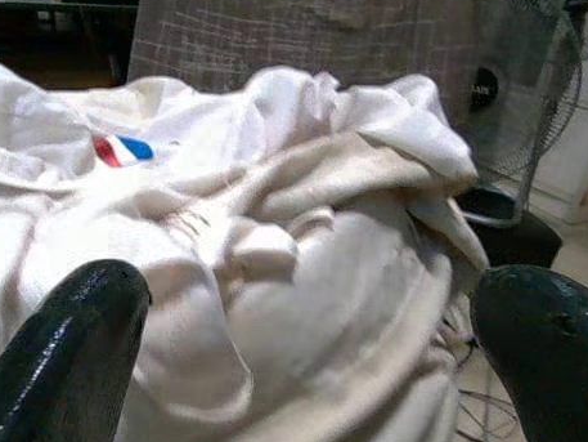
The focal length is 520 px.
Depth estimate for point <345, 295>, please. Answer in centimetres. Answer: 21.2 cm
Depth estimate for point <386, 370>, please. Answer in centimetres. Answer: 22.4 cm
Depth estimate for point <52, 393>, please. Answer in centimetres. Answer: 6.1 cm
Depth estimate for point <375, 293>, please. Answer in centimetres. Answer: 22.9 cm
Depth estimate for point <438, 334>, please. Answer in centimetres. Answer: 26.4 cm
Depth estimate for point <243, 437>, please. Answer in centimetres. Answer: 18.7 cm
